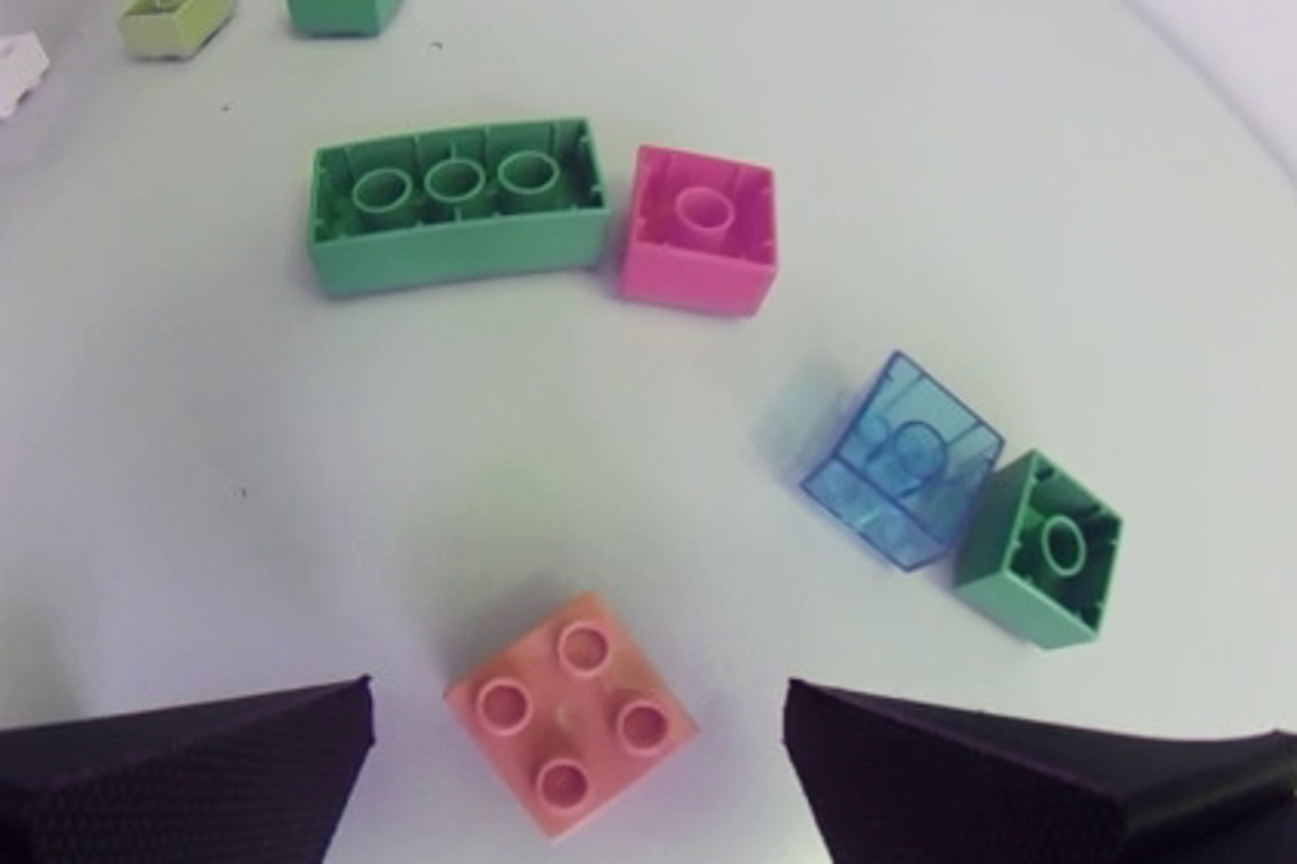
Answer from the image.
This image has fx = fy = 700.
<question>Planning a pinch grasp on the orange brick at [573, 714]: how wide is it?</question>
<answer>3.0 cm</answer>
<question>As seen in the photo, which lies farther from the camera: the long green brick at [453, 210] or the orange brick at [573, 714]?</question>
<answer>the long green brick</answer>
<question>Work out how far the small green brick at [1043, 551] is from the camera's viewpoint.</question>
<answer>12.4 cm</answer>
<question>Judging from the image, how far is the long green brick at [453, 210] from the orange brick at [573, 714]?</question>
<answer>10.4 cm</answer>
